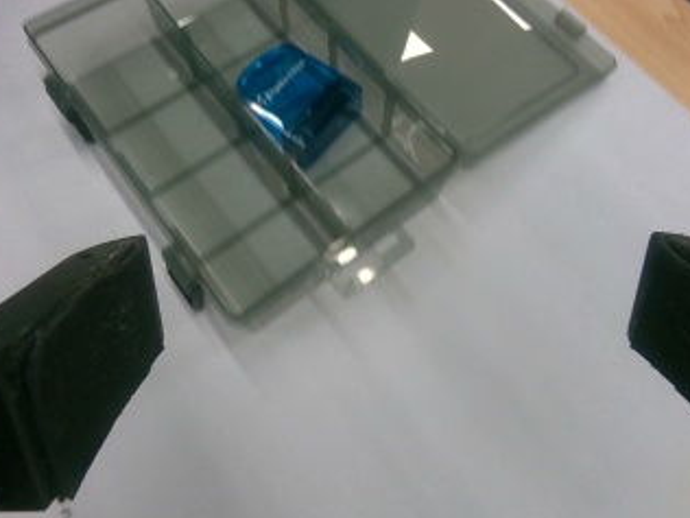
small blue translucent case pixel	column 295, row 97
